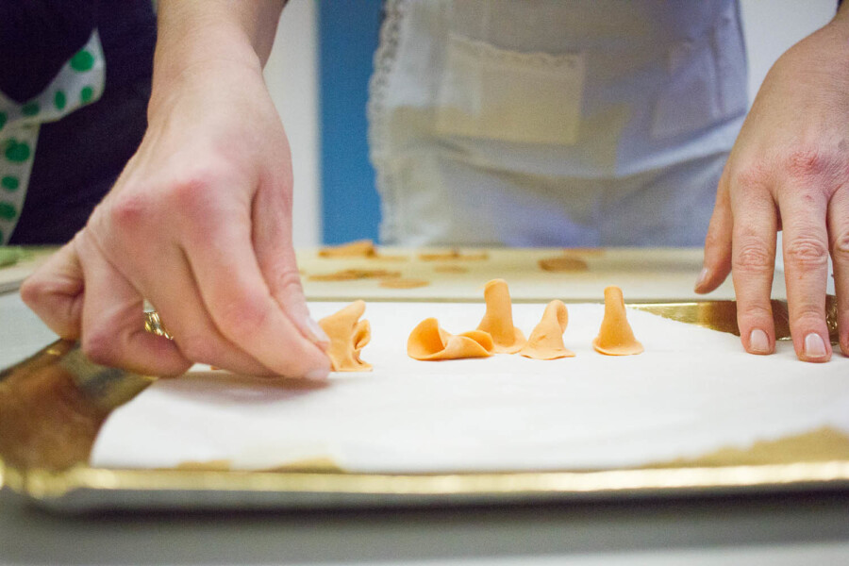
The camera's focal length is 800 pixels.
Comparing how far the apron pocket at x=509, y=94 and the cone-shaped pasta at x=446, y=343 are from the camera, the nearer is the cone-shaped pasta.
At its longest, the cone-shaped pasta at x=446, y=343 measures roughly 0.037 metres.
